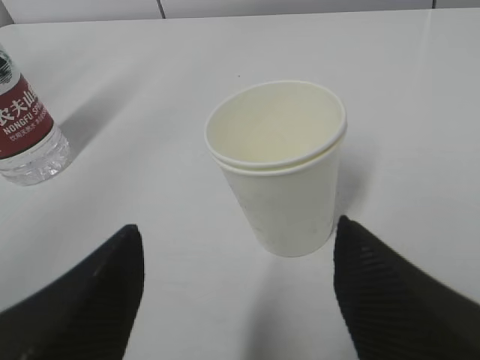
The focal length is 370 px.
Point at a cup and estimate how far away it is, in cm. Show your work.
Pixel: (274, 136)
Edges: (253, 87), (332, 230)
Size in pixels = √((332 - 253)² + (230 - 87)²) = 163 px
Real size ≈ 10.1 cm
Distance from the camera = focal length · real size / size in pixels = 370 · 10.1 / 163 = 22.9 cm
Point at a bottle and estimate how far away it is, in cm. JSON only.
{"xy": [34, 145], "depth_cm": 32.2}
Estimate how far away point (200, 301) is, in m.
0.225
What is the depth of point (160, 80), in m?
0.454
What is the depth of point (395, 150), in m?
0.285
